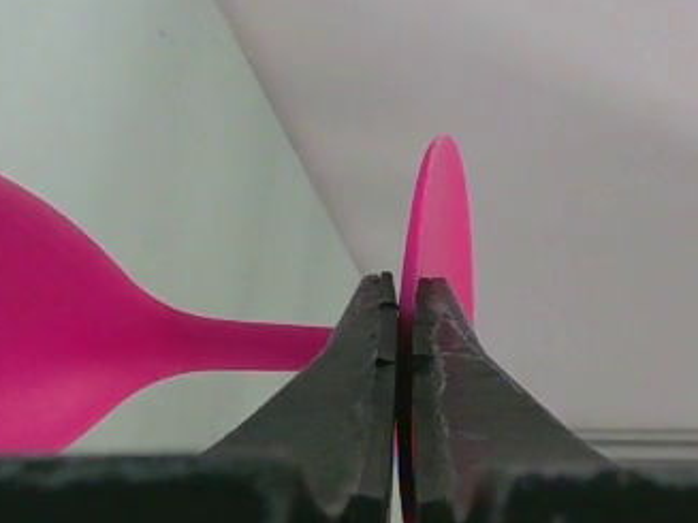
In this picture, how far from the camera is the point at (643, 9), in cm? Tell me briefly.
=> I'd estimate 44.2 centimetres.
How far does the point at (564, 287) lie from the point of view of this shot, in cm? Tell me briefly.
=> Roughly 72.1 centimetres from the viewpoint.
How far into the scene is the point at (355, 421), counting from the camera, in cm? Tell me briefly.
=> 8.9 centimetres or so.
